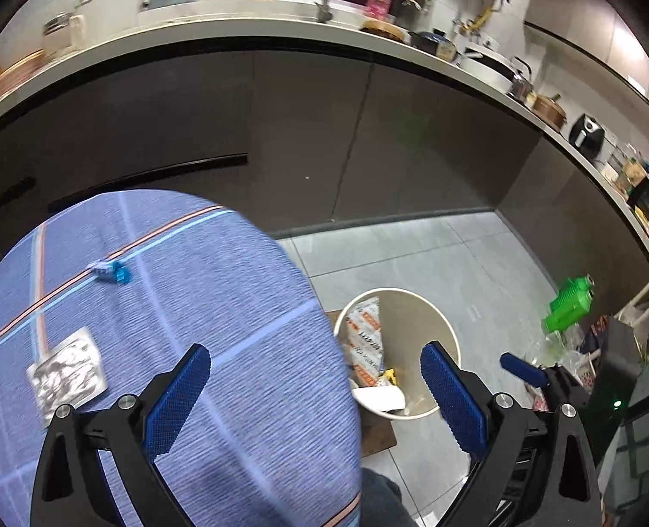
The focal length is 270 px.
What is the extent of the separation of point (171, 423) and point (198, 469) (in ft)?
0.377

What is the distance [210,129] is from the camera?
1.888ft

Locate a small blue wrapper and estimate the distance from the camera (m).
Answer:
[110, 271], 0.194 m

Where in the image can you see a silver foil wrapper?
(67, 375)

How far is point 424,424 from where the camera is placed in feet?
2.208

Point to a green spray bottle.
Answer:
(570, 304)

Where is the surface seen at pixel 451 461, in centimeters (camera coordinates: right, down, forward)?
(41.6, 62.7, 59.5)

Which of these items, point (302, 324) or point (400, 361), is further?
point (400, 361)

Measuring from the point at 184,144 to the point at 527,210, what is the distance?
1.860 m

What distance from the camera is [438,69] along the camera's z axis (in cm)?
63.3

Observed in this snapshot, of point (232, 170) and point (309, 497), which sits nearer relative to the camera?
point (309, 497)

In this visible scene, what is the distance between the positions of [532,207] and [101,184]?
2.118 metres

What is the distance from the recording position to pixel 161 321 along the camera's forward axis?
0.637 ft

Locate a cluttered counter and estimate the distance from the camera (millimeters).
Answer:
(367,114), 719 millimeters

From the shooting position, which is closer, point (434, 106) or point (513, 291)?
point (434, 106)

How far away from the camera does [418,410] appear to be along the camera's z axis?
1.046 ft

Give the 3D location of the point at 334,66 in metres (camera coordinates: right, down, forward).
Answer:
(0.030, -0.522, 0.559)

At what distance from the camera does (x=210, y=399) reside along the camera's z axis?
165 millimetres

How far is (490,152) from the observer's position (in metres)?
1.063

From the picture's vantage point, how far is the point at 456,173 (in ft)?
3.636

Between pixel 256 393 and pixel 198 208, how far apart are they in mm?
220
